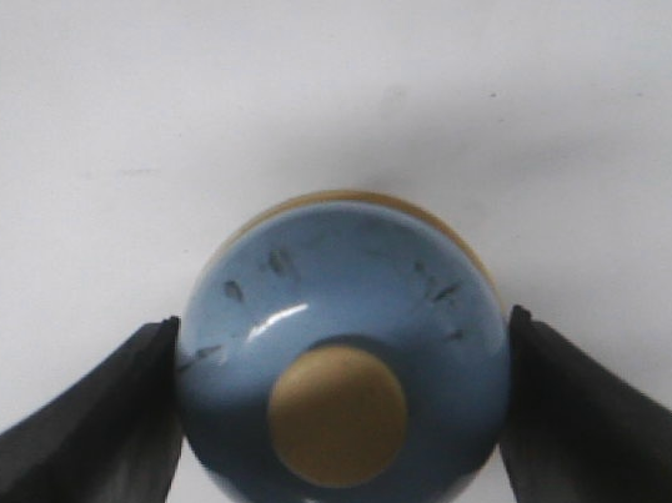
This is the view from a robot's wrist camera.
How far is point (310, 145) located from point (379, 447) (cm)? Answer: 11.8 centimetres
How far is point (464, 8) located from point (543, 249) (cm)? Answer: 7.8 centimetres
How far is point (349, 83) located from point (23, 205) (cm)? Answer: 10.9 centimetres
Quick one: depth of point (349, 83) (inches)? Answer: 7.4 inches
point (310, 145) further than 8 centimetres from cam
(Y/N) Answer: Y
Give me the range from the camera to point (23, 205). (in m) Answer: 0.194 metres
